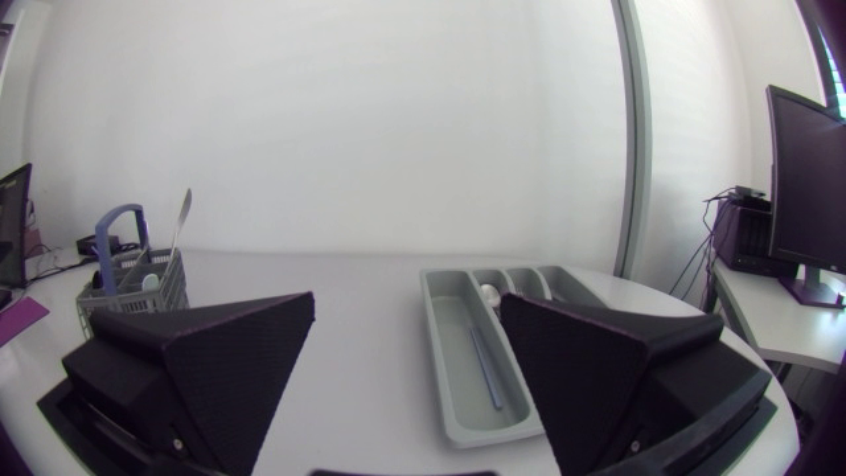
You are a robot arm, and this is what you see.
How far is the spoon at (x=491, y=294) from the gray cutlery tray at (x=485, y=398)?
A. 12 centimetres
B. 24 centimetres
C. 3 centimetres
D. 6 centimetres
B
